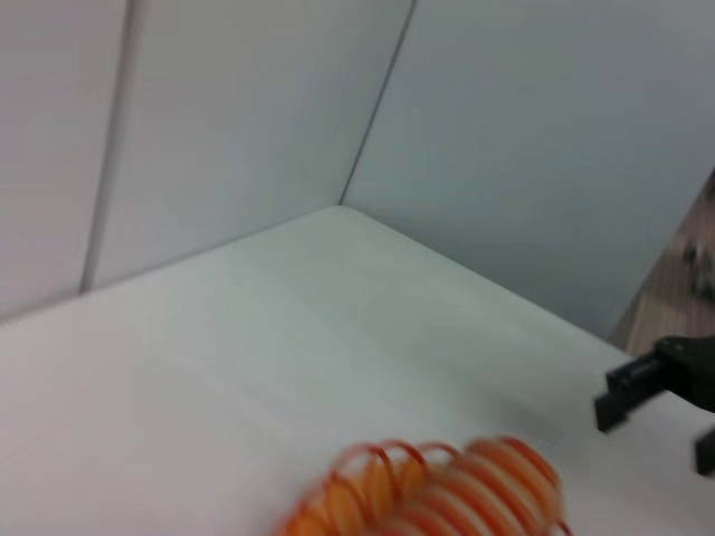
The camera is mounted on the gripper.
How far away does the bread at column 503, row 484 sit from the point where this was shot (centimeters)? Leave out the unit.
34.1

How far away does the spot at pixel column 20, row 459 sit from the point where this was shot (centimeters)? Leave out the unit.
34.9

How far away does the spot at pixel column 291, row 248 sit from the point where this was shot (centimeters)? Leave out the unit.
68.4

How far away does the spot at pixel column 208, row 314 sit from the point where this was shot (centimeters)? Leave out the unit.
52.8

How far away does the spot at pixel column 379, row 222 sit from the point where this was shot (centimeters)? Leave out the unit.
83.3

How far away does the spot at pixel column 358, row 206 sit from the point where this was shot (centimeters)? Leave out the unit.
85.5

